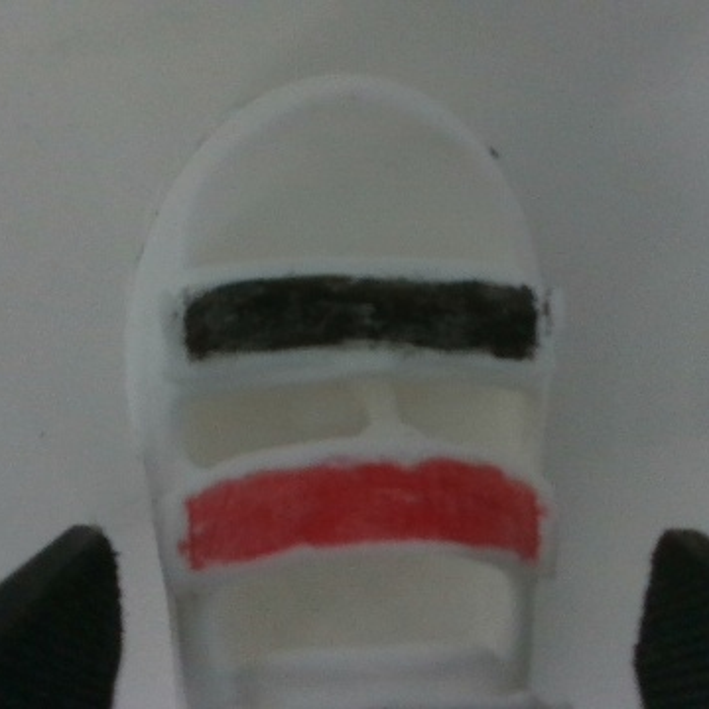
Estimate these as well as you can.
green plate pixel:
not in view
